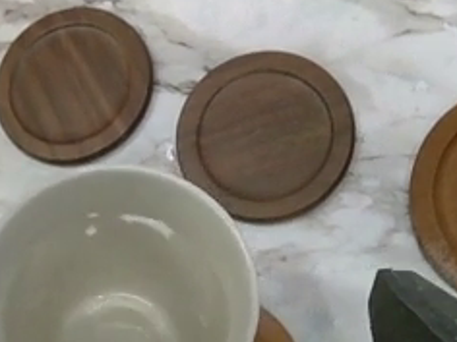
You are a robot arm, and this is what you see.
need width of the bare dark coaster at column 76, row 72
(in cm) 8.8 centimetres
